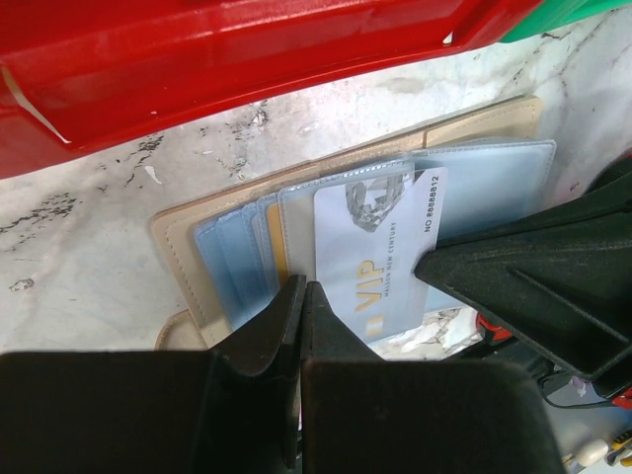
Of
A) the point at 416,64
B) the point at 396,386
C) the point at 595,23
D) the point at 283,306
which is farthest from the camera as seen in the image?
the point at 595,23

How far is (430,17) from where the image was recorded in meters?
0.08

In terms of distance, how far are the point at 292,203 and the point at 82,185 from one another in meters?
0.06

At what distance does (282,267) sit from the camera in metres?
0.15

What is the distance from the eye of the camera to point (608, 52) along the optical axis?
0.17m

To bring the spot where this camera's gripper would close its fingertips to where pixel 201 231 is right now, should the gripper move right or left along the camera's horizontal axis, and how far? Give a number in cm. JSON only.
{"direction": "left", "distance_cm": 3.2}

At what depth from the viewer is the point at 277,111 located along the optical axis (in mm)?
121

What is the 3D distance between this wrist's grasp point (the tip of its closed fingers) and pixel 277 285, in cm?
1.0

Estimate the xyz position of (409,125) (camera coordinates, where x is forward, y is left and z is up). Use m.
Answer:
(0.145, -0.034, 0.043)

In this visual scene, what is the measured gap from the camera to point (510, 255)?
0.15m

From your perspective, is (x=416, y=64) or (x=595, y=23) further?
(x=595, y=23)

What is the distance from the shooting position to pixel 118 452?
0.092 ft

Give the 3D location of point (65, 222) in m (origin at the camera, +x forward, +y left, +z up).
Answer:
(0.111, 0.073, 0.006)

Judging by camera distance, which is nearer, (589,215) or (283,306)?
(283,306)

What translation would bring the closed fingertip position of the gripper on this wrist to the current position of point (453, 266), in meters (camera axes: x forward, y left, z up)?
(0.012, -0.063, 0.009)

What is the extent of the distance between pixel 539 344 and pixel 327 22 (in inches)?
5.89

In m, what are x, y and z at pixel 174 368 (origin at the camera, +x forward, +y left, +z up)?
(0.032, 0.012, -0.011)

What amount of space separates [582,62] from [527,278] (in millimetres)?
99

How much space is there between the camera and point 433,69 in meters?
0.14

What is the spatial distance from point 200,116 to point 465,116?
4.49 inches

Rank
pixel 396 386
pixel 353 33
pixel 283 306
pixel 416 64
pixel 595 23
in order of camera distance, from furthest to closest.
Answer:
pixel 595 23 → pixel 416 64 → pixel 283 306 → pixel 353 33 → pixel 396 386

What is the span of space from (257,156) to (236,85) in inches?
1.90

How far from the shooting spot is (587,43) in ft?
0.53

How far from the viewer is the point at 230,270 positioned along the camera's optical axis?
0.14 metres

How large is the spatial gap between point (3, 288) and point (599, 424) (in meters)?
0.76

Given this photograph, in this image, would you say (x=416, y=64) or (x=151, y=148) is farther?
(x=416, y=64)

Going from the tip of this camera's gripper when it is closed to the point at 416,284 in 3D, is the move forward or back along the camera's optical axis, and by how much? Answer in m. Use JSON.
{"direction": "forward", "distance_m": 0.027}
